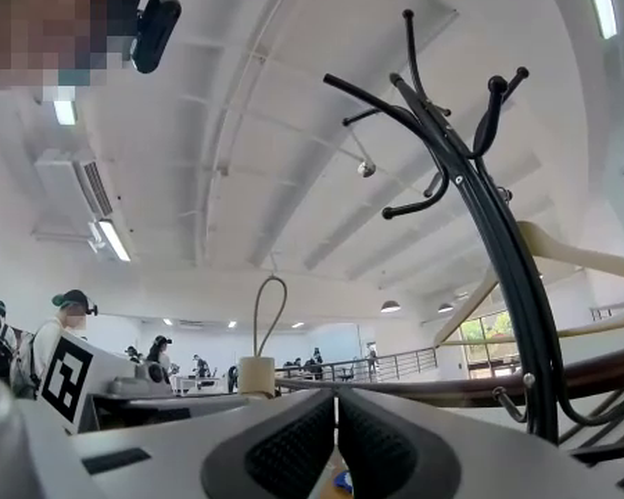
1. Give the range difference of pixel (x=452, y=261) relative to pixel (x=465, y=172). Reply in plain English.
That's about 459 centimetres.
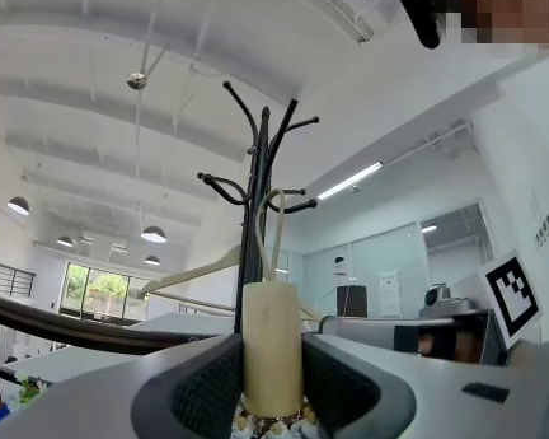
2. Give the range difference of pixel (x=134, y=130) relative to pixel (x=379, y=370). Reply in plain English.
That's about 270 centimetres.
